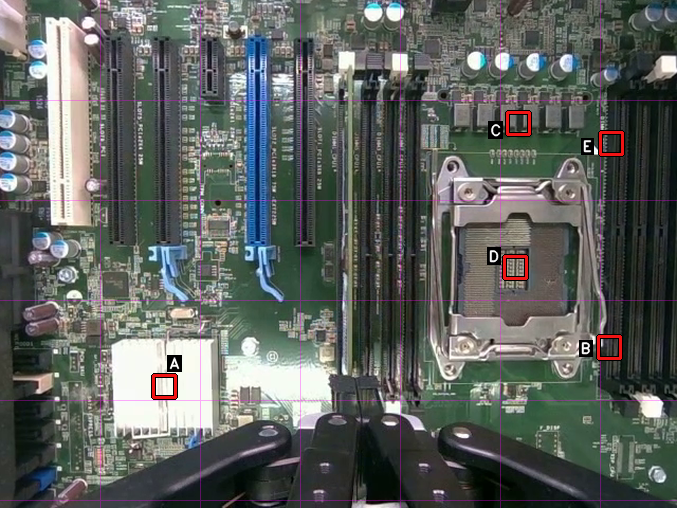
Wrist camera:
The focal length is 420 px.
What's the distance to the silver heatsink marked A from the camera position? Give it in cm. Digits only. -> 18.3
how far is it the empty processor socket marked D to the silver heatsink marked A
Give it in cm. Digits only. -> 16.7
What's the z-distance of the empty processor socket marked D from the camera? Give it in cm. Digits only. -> 19.1
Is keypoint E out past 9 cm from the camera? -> Yes
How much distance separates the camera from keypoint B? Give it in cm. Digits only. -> 19.2
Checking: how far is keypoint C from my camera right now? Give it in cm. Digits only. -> 18.9
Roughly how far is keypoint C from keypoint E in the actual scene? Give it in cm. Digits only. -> 4.5
